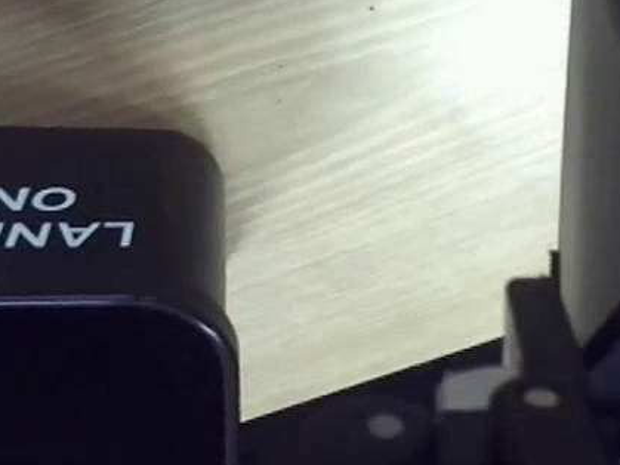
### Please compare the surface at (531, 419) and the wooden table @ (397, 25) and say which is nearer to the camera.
The surface at (531, 419).

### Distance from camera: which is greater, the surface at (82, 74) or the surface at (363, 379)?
The surface at (363, 379).

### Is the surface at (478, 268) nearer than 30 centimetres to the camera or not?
No.

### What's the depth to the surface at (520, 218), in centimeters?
55.6 centimetres.

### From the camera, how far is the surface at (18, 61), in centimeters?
50.7 centimetres.

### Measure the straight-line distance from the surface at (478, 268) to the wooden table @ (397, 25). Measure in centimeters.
14.5 centimetres.

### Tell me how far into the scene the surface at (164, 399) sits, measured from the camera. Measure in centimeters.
50.2 centimetres.

